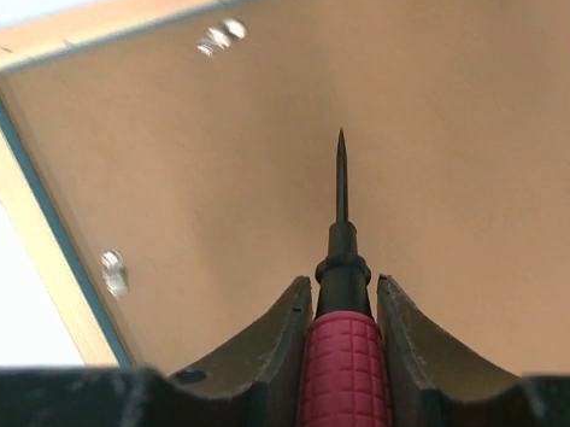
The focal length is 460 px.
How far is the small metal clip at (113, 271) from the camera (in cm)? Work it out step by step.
Actual span ~ 2.5 cm
Opposite edges: (110, 250), (117, 296)
Span in pixels = sqrt((117 - 110)**2 + (296 - 250)**2) = 47 px
Depth = focal length * actual span / span in pixels = 460 * 2.5 / 47 = 24.5 cm
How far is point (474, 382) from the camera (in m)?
0.069
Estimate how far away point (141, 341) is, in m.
0.245
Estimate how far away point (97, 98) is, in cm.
21.4
